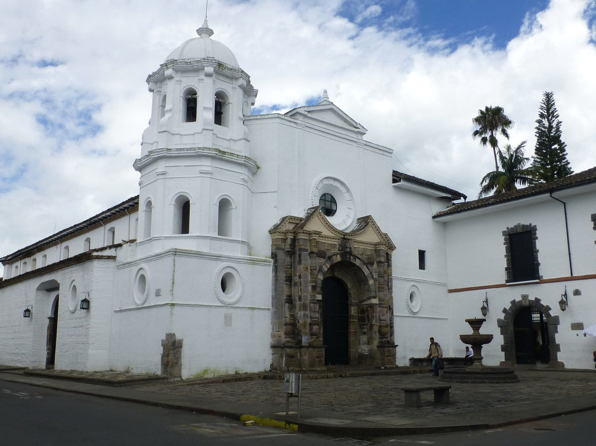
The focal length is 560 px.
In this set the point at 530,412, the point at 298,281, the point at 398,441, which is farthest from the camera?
the point at 298,281

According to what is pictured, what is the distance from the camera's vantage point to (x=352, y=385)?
16.0 meters

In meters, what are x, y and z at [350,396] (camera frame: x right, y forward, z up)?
(1.24, 13.15, -4.09)

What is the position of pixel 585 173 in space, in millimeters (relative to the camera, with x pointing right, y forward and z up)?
(11732, 22734, 2036)

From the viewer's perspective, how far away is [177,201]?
20.2 meters

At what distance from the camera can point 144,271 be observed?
771 inches

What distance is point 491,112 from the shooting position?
127 feet

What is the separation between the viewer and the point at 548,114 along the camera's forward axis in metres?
39.0

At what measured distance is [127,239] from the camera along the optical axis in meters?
25.6

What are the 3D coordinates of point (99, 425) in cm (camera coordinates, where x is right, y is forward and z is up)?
(-335, 938, -341)

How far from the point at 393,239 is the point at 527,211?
5812mm

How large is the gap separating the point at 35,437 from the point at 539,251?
67.7 ft

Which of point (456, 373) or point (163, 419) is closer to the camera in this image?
point (163, 419)

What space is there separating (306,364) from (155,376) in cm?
507

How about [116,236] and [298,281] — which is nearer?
[298,281]

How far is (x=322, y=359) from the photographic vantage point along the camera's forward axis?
779 inches

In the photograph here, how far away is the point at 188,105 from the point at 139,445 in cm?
1619

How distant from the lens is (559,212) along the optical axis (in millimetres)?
22797

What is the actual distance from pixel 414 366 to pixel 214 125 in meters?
13.0

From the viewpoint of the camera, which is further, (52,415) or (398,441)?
(52,415)

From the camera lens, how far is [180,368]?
17.7 m

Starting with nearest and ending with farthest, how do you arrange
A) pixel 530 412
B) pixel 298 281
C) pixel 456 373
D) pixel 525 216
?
pixel 530 412 < pixel 456 373 < pixel 298 281 < pixel 525 216

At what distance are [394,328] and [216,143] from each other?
10.8 metres
